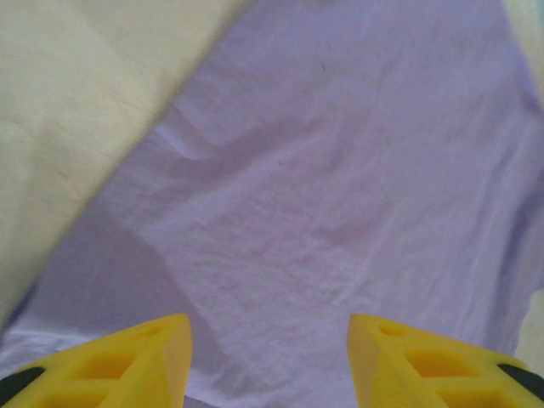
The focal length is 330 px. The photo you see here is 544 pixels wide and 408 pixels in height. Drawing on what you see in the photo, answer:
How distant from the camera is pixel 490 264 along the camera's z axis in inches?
17.22

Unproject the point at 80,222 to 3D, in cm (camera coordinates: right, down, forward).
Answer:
(-9.2, 0.8, 16.3)

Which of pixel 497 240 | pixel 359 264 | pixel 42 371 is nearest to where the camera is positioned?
pixel 42 371

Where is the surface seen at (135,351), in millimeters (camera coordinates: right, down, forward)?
(-28, 31, 70)

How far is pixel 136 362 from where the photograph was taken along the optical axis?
0.065 m

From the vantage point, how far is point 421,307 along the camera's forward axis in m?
0.350

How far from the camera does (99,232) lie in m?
0.168

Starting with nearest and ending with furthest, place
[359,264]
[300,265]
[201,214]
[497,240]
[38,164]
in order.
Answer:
1. [38,164]
2. [201,214]
3. [300,265]
4. [359,264]
5. [497,240]

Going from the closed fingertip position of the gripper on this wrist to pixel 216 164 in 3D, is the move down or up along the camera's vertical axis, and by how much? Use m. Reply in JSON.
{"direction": "up", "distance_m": 0.060}

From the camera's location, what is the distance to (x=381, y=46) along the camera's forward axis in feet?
0.894

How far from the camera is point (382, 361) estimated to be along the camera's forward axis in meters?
0.068

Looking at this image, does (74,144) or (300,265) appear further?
(300,265)

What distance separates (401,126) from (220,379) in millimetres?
253

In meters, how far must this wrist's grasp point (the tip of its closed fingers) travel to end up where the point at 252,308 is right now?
0.139

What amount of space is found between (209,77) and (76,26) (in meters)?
0.069

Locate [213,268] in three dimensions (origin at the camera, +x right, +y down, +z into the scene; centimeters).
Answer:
(-3.3, 3.9, 20.7)

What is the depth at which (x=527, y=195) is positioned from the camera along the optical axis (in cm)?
48.5

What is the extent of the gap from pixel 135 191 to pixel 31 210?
0.153ft

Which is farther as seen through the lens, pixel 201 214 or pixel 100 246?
pixel 201 214

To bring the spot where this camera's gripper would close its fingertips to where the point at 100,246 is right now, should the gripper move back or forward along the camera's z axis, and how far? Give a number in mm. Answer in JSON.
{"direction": "forward", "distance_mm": 77}

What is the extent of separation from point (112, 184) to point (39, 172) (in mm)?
32

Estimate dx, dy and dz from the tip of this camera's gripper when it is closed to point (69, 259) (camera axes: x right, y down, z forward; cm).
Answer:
(-9.8, -0.8, 6.9)

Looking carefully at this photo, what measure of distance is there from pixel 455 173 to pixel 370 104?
0.516ft

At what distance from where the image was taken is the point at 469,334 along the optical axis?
1.395 feet

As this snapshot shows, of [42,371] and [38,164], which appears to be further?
[38,164]

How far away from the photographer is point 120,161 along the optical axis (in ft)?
0.559

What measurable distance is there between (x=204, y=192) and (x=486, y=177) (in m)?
0.369
